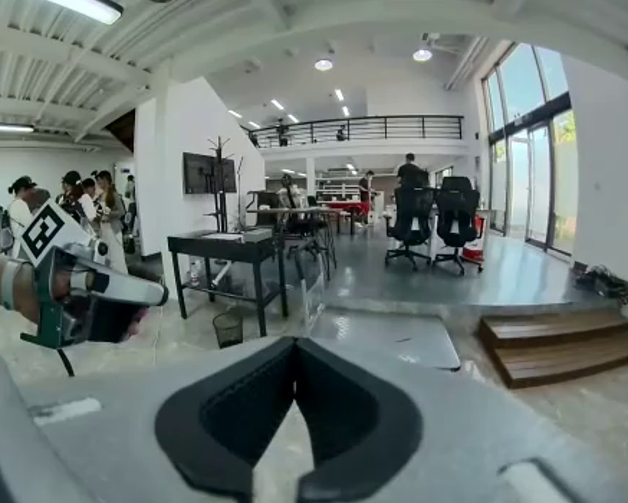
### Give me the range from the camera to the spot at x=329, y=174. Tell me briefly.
Around 24.6 ft.

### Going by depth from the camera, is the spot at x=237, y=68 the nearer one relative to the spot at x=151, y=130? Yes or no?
no

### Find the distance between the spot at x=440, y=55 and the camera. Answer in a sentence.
I'd estimate 15.6 ft.

